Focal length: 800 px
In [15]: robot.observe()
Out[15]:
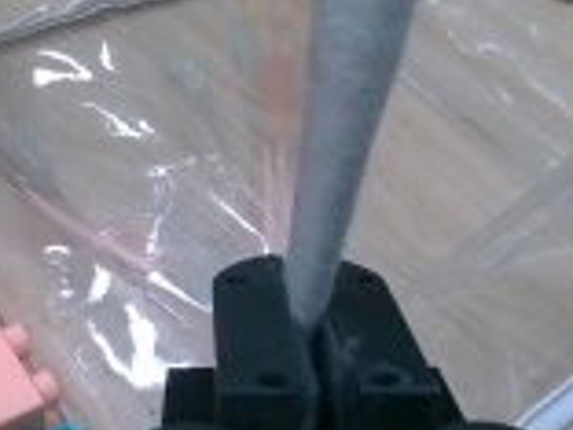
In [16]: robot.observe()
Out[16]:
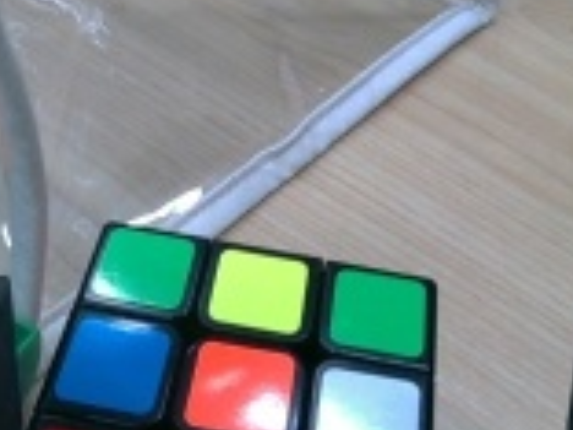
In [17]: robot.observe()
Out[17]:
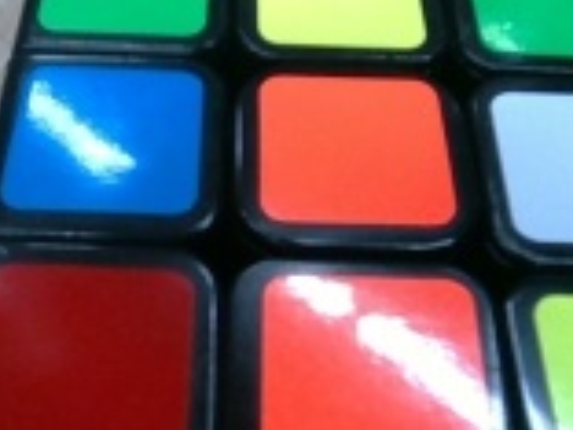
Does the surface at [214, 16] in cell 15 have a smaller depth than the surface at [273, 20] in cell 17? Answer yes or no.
no
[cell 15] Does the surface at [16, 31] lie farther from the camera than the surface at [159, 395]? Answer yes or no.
yes
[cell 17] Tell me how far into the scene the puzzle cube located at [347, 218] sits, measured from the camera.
5 centimetres
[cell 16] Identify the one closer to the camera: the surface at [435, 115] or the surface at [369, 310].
the surface at [369, 310]
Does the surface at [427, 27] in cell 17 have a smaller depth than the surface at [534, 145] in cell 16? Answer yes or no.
yes
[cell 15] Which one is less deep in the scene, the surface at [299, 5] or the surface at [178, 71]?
the surface at [178, 71]
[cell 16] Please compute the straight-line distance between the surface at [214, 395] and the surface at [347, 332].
2 centimetres
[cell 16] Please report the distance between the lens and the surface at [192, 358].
11 centimetres
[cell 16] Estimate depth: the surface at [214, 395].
11 centimetres
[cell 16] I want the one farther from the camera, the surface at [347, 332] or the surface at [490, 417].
the surface at [490, 417]
